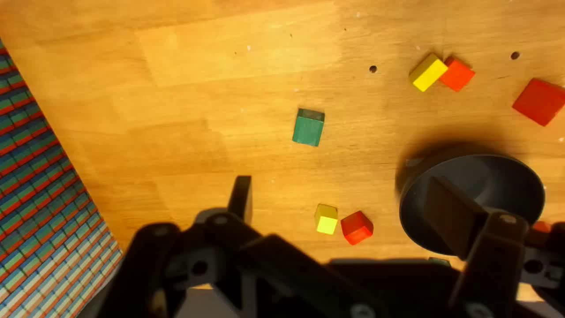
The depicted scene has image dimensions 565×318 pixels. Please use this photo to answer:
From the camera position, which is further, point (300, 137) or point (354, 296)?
point (300, 137)

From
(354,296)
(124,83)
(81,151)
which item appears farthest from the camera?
(81,151)

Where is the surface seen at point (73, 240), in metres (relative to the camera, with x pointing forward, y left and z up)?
(0.931, 0.604, -0.230)

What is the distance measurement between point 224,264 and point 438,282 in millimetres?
69

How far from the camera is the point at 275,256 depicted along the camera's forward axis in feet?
0.289

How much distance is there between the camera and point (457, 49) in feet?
1.255

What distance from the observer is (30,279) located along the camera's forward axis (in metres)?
0.820

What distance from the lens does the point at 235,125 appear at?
0.483 m

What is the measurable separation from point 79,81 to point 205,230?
48.7 centimetres

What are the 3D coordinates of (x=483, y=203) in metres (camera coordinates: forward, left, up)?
(0.462, -0.284, -0.062)

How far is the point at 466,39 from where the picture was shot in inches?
14.78

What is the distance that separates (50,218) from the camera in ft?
2.864

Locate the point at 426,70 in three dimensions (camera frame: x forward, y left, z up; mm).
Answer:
(374, -164, 104)

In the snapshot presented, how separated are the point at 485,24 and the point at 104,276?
1163 mm

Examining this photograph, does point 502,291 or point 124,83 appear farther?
point 124,83

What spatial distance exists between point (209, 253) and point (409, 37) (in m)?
0.369

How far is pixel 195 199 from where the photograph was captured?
57.5 centimetres

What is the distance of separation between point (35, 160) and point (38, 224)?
164mm

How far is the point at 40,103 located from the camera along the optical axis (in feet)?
1.691

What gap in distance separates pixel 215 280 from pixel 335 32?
353 millimetres

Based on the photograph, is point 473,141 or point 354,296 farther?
point 473,141

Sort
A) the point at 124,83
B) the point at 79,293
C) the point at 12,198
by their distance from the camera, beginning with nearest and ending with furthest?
the point at 124,83 → the point at 12,198 → the point at 79,293

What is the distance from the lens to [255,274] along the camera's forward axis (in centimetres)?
9.1
